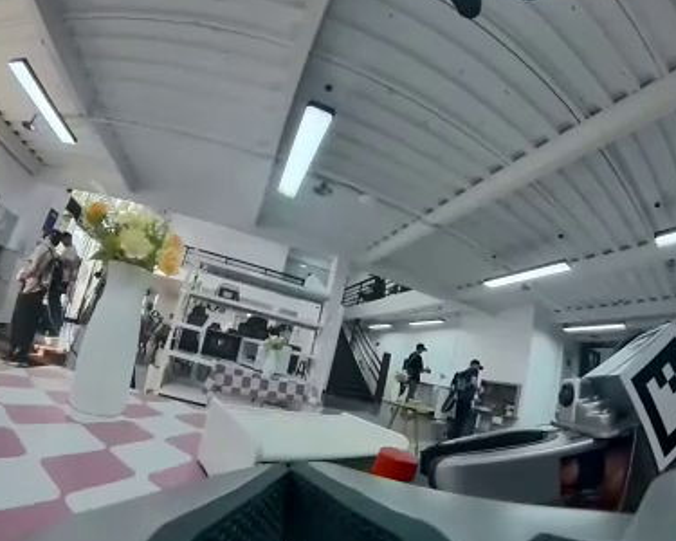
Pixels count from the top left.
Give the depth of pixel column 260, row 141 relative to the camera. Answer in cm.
About 265 cm from the camera.

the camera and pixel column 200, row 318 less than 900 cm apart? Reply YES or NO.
YES

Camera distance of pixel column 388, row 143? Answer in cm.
Looks like 247 cm.

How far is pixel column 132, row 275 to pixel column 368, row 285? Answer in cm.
My estimate is 538 cm.

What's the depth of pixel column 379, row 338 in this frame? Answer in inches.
237 in from the camera.

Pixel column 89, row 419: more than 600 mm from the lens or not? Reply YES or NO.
NO

